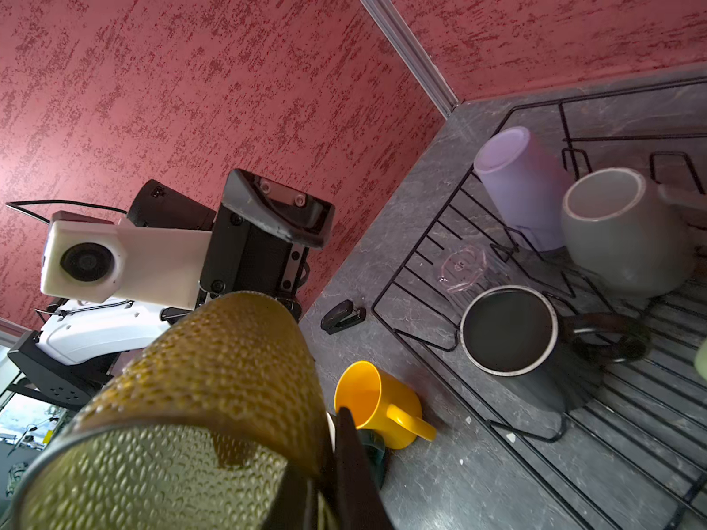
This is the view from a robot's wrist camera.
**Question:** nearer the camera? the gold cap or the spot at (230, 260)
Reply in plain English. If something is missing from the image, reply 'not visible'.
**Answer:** not visible

